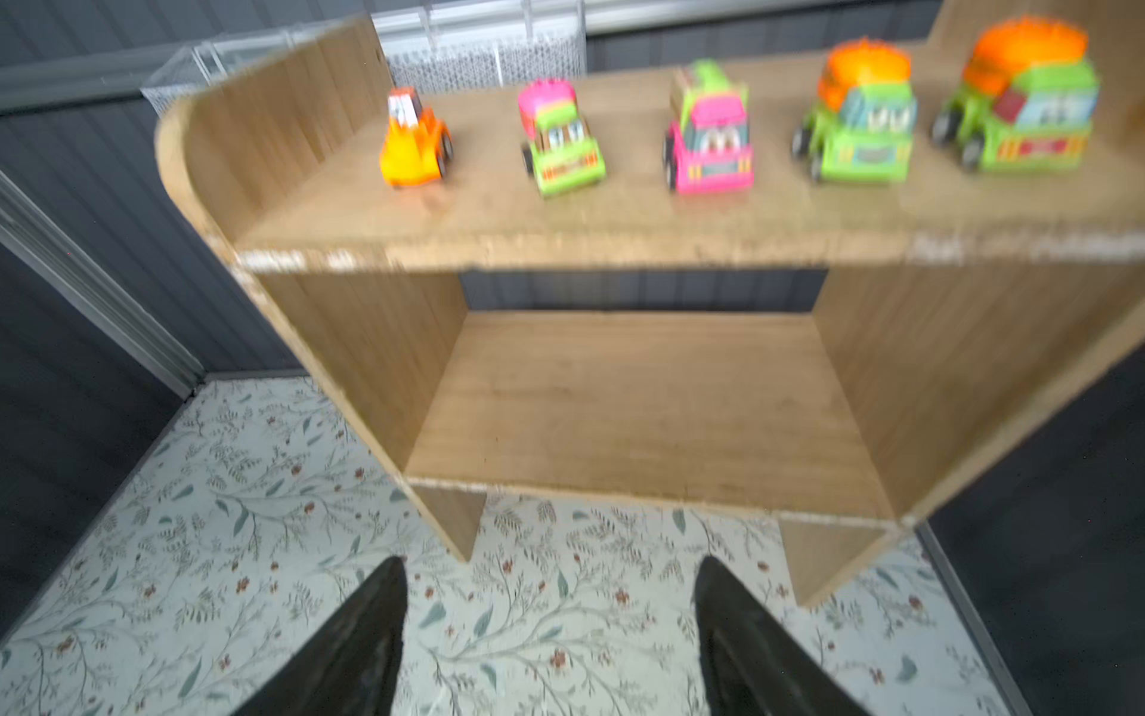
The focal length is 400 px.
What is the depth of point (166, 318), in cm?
72.1
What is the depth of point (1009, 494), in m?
0.397
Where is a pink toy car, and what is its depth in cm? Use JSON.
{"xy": [705, 142], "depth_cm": 15.5}
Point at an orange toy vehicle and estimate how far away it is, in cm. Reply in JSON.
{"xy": [419, 145], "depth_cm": 19.9}
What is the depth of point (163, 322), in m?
0.732
